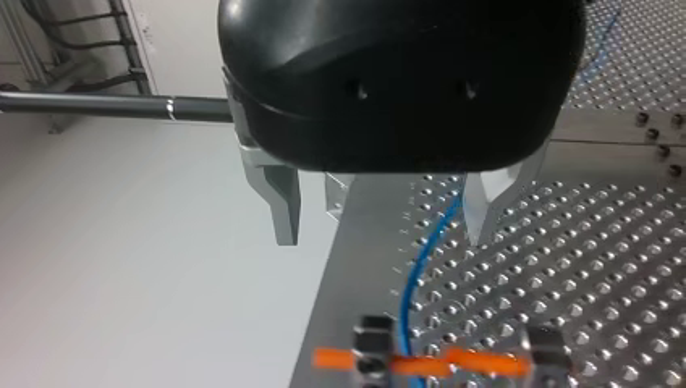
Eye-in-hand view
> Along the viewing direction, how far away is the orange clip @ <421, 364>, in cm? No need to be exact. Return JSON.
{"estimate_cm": 8}
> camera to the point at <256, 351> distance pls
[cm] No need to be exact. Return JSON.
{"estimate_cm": 112}
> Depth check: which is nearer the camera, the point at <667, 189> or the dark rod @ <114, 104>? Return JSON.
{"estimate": "point at <667, 189>"}
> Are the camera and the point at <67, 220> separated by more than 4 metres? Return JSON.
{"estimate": false}
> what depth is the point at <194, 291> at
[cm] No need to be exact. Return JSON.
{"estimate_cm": 127}
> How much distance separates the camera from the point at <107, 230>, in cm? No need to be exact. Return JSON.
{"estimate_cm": 148}
